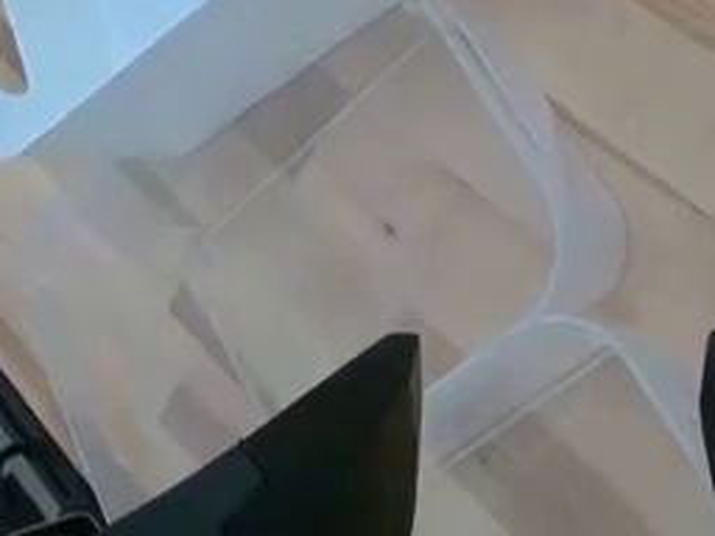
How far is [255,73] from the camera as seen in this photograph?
376mm

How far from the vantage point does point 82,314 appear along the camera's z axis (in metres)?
0.465

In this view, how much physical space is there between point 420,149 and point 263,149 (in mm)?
79

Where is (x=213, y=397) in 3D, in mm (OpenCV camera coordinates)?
(-60, 56, 413)

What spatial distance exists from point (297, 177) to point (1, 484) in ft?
0.686

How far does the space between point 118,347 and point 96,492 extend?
70 mm

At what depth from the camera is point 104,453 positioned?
454 mm

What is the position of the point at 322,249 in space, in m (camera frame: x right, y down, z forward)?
(-0.013, -0.008, 0.378)

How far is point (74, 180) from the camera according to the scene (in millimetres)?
470

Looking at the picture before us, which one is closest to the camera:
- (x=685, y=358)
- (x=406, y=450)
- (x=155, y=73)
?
(x=406, y=450)

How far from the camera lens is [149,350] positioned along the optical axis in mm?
437

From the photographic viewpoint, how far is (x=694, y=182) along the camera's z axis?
0.287m

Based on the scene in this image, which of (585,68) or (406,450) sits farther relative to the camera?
(585,68)

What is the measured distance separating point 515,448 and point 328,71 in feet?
0.553

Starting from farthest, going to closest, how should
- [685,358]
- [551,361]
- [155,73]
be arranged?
[155,73] > [551,361] > [685,358]

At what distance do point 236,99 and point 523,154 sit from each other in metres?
0.133

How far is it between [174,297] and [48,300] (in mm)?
88

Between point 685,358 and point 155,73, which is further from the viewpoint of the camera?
point 155,73

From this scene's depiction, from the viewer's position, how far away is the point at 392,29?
0.358 metres

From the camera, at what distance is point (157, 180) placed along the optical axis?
436mm

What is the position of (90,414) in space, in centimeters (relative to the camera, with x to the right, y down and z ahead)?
(-12.5, 6.9, 46.1)

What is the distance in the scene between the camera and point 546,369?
320 millimetres

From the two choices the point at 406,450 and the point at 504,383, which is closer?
the point at 406,450
